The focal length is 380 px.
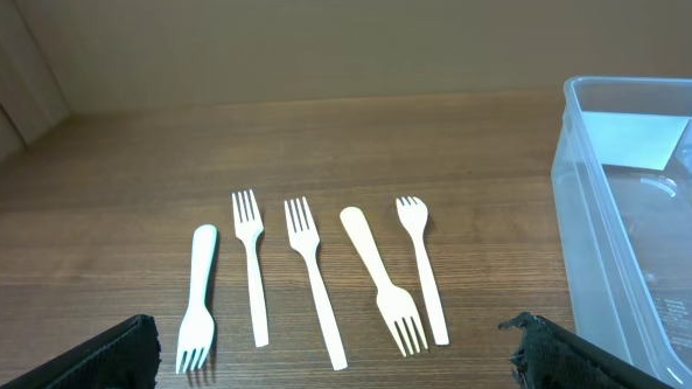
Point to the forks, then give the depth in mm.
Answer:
(315,279), 313 mm

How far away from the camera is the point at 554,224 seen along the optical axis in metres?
0.346

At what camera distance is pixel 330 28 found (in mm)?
548

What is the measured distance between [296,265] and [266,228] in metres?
0.061

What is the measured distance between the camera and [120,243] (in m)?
0.369

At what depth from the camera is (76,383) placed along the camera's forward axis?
6.6cm

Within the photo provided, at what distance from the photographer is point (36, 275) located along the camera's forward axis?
34.1 cm

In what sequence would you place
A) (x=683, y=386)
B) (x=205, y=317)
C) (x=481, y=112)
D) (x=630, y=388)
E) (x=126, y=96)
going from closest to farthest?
(x=630, y=388), (x=683, y=386), (x=205, y=317), (x=481, y=112), (x=126, y=96)

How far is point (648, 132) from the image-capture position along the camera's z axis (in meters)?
0.366

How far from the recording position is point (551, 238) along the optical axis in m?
0.332

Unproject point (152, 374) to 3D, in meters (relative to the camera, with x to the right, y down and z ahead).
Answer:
(-0.048, 0.045, 0.092)

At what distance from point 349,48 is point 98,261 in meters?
0.425

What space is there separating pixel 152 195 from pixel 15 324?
17.3 cm

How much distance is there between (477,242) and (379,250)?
87 mm

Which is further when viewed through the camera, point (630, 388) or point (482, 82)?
point (482, 82)

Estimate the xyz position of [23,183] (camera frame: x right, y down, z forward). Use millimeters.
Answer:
(-409, -13, 472)

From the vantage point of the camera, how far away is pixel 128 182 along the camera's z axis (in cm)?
45.6

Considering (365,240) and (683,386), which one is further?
(365,240)
